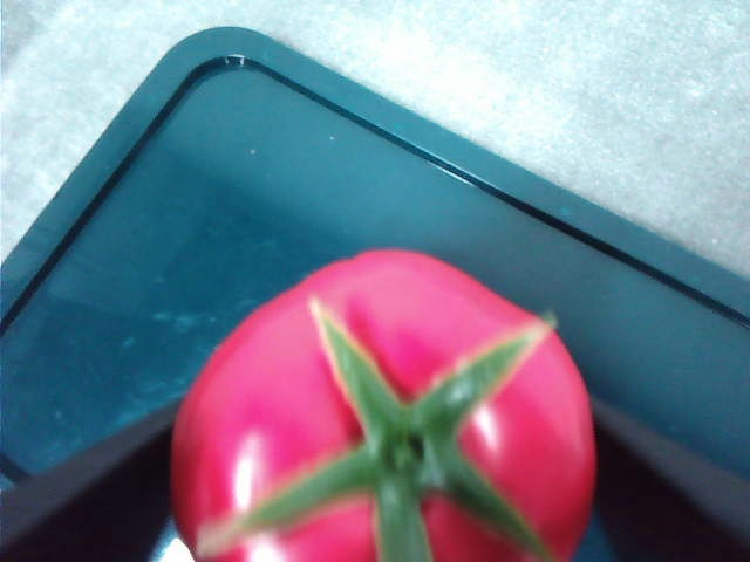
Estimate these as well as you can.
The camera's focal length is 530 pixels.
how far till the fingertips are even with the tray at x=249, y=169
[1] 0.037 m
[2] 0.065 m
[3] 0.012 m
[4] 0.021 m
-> 2
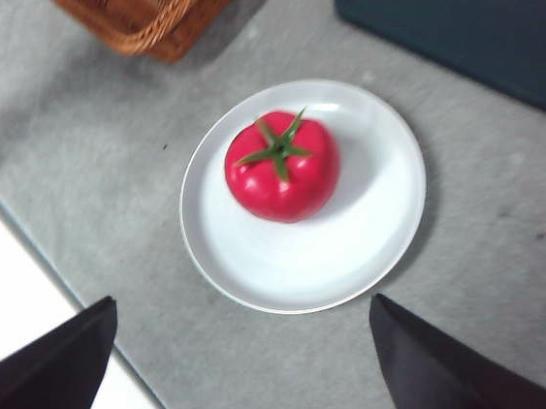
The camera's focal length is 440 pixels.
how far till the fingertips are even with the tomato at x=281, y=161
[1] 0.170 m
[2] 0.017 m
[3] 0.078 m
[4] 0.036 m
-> 1
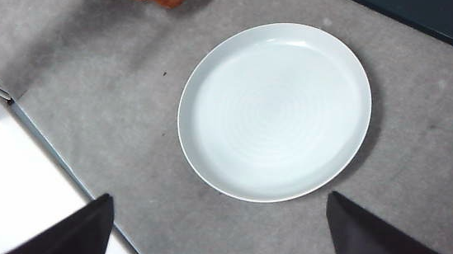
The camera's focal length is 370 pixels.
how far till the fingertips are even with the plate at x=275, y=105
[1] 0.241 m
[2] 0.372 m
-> 1
